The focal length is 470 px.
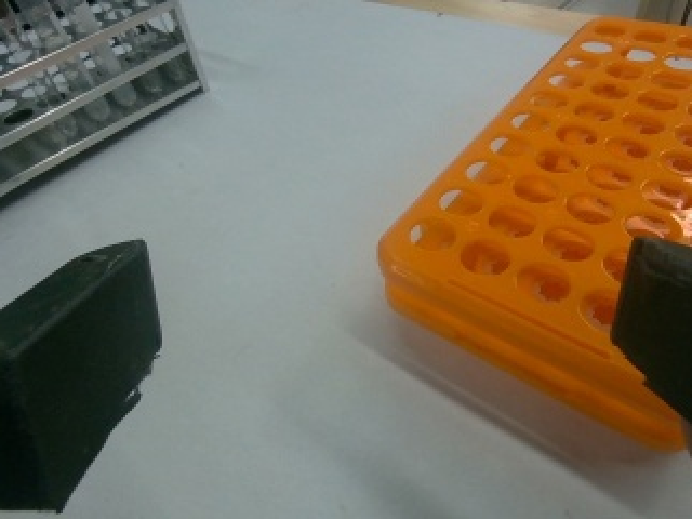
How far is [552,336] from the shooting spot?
15.0 centimetres

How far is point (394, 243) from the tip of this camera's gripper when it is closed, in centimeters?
7.3

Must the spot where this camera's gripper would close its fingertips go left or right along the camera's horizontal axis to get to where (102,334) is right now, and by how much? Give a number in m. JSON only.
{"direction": "left", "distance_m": 0.046}

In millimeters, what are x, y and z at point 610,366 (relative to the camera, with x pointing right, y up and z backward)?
(80, -32, -140)

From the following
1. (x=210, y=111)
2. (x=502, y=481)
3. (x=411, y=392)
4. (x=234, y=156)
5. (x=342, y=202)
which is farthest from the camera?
(x=210, y=111)

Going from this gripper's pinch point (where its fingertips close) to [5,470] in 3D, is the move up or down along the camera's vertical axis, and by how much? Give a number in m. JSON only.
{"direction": "down", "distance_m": 0.020}

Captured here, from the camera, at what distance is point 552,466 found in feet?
0.55

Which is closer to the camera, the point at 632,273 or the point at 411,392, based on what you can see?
the point at 632,273

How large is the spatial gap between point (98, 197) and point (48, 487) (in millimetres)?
285

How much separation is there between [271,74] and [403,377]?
11.77 inches

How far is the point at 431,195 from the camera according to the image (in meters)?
0.20

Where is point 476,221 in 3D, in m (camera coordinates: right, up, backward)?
(0.052, 0.015, -0.185)

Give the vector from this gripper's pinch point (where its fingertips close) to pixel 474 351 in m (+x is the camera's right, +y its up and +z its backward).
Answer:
(0.041, -0.030, -0.076)

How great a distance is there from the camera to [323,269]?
0.798 feet

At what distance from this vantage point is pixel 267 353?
0.699 feet

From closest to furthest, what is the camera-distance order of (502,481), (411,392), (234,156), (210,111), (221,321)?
(502,481), (411,392), (221,321), (234,156), (210,111)

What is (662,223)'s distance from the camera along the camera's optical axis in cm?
17.5

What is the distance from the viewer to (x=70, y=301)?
65mm

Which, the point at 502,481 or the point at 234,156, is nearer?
the point at 502,481

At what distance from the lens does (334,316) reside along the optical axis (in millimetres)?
223

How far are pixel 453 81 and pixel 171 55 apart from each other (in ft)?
0.70

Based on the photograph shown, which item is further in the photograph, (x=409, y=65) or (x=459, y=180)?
(x=409, y=65)

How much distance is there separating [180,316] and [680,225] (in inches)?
8.62

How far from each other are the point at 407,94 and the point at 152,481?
29.5cm

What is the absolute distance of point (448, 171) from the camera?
20.8 centimetres

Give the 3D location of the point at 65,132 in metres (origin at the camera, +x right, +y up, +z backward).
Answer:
(-0.193, 0.087, -0.325)

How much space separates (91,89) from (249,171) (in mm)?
125
